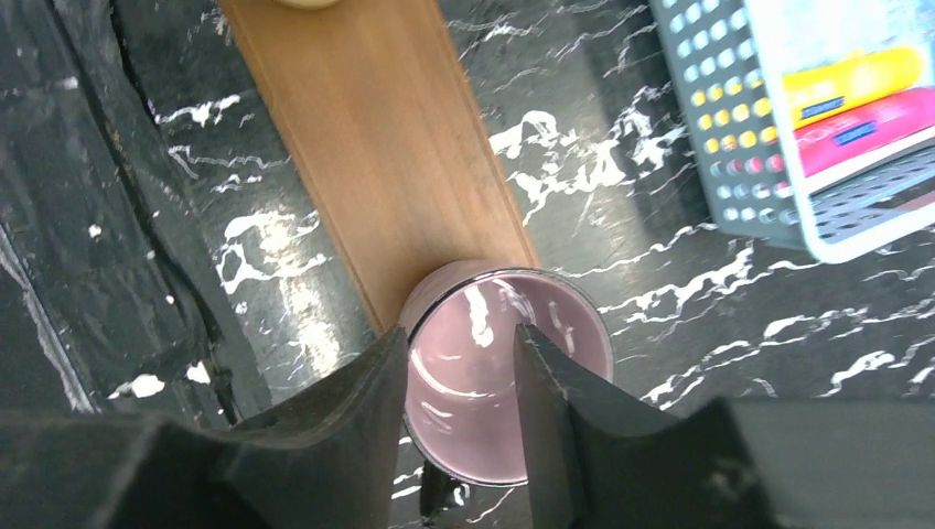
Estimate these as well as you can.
1. Work out how far left or right the pink toothpaste is from the claw.
Probably 10.4 inches to the right.
2. How much further along its pointing direction must the tool tip go to reach the level of the pink toothpaste?
7.0 inches more.
